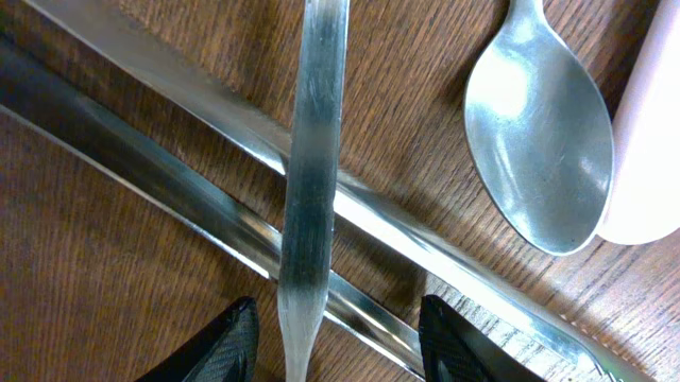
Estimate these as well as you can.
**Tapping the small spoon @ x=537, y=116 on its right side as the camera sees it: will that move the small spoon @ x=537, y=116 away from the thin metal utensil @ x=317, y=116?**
no

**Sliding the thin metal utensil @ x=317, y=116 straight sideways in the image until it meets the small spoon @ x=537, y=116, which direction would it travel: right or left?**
right

